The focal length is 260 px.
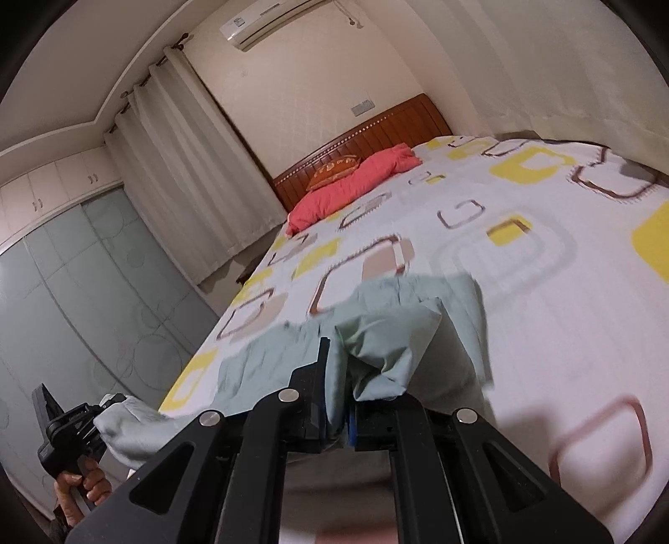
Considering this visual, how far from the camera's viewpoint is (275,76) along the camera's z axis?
1484 millimetres

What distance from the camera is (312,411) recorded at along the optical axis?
0.248 ft

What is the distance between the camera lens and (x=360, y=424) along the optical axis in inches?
2.77

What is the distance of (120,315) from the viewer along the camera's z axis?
5.150ft

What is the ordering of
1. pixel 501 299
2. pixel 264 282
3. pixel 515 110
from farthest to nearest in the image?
pixel 264 282
pixel 515 110
pixel 501 299

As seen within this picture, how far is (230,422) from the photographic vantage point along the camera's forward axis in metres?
0.068

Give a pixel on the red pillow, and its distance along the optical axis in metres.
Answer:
(351,184), 1.368 metres

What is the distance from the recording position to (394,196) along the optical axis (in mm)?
953

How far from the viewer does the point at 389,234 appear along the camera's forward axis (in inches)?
26.63

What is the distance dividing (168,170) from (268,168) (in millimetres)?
980

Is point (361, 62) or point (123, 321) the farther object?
point (123, 321)

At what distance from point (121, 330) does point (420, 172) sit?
240.6 cm

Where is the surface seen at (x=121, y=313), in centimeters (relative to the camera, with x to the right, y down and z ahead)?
(-185.2, 26.9, 159.4)

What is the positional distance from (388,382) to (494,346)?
0.768 feet

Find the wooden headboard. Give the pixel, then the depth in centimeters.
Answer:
(368,134), 162.6 centimeters

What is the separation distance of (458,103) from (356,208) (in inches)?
34.26

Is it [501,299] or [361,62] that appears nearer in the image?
[501,299]

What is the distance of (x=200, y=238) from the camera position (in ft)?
7.030

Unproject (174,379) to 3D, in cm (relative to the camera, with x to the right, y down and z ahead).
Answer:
(-146.0, 86.8, 181.7)
